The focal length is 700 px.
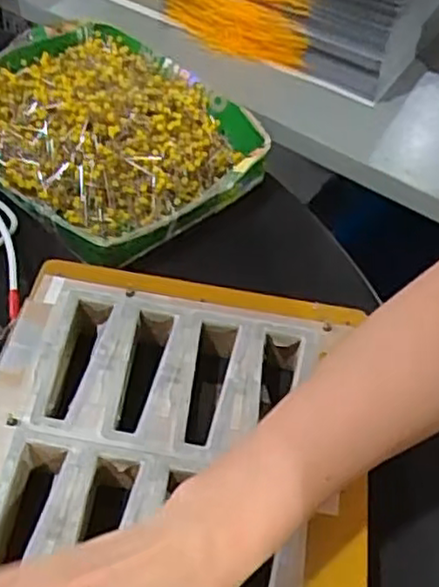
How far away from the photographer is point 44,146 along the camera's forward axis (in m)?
0.590

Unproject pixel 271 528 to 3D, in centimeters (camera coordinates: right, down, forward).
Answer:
(2.3, 10.3, 30.2)

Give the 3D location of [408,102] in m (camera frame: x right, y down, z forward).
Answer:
(0.195, -0.196, 0.746)

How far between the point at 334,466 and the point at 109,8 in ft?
2.263

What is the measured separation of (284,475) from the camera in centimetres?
31.6

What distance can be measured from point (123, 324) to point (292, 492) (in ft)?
0.605

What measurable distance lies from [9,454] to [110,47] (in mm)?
461

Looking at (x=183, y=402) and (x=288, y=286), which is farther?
(x=288, y=286)

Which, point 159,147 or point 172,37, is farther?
point 172,37

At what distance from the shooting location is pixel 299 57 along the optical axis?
76.2 centimetres

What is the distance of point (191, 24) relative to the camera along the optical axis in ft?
2.601

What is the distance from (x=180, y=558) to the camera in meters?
0.283

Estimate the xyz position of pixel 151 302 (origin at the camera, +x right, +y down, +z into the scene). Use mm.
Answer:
(-46, 6, 471)

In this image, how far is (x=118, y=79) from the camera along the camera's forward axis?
24.59 inches

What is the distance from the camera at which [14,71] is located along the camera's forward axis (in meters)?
0.651

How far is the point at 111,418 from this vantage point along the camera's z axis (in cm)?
40.5

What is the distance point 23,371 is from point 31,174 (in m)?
0.215

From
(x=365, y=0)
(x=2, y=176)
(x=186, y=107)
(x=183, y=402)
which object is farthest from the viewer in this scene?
(x=365, y=0)

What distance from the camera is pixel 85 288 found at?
0.474m

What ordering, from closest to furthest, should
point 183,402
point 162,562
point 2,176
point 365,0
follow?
point 162,562
point 183,402
point 2,176
point 365,0

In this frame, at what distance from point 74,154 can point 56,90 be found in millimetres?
82

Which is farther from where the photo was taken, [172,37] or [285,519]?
[172,37]

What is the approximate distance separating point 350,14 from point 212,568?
0.591 metres
